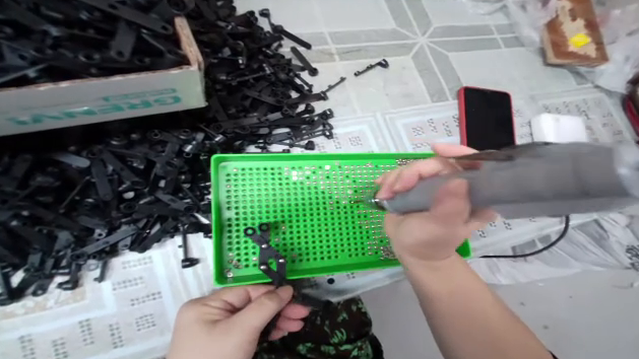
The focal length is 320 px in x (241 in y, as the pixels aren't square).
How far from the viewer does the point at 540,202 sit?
0.501 feet

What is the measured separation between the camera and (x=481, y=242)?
366 millimetres

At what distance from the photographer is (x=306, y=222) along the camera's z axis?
12.49 inches

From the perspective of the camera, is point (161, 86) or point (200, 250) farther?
point (200, 250)

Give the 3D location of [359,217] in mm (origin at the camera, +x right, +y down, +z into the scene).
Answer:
(42, 51, 329)

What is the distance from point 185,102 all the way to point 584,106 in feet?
1.807

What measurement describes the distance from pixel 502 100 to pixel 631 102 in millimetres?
233

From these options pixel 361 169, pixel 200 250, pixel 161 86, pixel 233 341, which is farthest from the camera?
pixel 361 169

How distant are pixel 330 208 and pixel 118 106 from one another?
0.691ft

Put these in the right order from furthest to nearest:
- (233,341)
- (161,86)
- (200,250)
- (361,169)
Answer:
1. (361,169)
2. (200,250)
3. (233,341)
4. (161,86)

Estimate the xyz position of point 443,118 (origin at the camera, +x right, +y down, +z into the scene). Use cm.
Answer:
(15.8, -10.2, 38.9)

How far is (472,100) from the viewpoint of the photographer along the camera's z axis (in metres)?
0.421

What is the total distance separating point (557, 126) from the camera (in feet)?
1.284

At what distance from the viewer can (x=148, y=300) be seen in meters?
0.288

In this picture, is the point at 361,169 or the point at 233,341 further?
the point at 361,169

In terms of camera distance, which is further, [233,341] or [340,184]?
[340,184]

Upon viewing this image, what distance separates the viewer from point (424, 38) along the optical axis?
412mm

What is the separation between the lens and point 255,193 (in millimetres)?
313

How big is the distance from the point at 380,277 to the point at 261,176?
0.187 metres

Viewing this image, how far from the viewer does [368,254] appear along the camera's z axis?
0.323m

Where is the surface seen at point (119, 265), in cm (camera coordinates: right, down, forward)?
(-17.3, 9.8, 28.9)

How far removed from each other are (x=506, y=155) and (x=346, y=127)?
0.213 m

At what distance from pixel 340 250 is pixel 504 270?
96.9 centimetres
